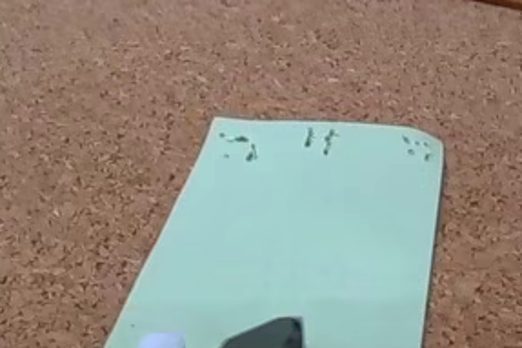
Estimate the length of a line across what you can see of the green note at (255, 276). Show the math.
Physical span: about 5.0 cm
Endpoints: (146, 260), (428, 303)
Span in pixels = sqrt((428 - 146)^2 + (303 - 260)^2) = 285 px
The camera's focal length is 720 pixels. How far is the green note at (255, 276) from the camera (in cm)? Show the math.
Distance = focal length * physical span / span in pixels = 720 * 5.0 / 285 = 12.6 cm
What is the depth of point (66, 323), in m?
0.118
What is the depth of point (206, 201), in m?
0.137
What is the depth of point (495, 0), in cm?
18.6
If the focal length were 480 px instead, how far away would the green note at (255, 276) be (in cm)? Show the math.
Distance = focal length * physical span / span in pixels = 480 * 5.0 / 285 = 8.4 cm
